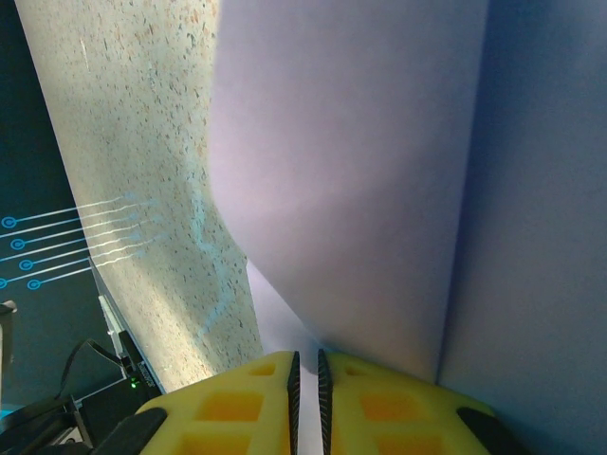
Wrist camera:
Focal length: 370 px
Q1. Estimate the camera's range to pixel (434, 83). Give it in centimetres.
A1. 5.7 cm

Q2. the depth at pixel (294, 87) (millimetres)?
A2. 79 mm

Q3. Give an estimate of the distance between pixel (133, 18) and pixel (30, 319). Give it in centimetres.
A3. 64.4 cm

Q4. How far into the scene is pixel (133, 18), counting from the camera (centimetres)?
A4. 14.5 cm

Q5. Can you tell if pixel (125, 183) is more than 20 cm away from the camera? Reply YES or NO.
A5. YES

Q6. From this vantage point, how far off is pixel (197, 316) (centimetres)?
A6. 19.1 cm

